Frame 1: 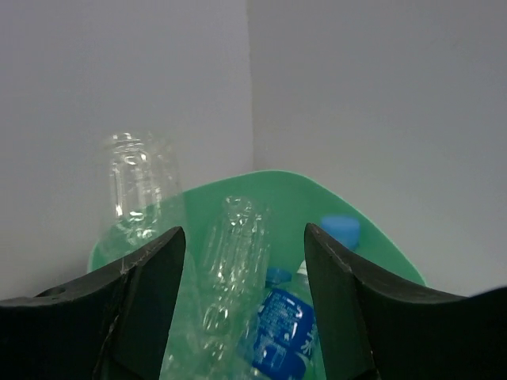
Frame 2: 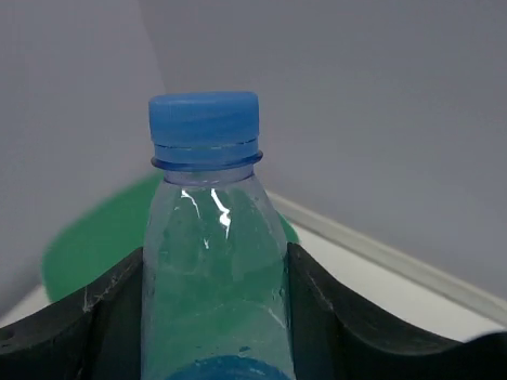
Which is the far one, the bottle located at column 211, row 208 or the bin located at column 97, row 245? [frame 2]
bin
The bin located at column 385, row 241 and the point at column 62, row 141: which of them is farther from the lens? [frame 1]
point at column 62, row 141
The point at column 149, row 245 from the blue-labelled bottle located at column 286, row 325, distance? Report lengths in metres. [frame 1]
0.18
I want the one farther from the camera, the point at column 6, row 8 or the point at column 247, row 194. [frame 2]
point at column 6, row 8
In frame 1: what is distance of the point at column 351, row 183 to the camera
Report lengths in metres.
0.53
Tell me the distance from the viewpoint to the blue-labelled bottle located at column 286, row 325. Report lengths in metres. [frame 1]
0.26
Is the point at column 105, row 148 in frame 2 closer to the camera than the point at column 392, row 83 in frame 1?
No.
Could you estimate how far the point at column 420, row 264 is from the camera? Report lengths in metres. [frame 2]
0.64
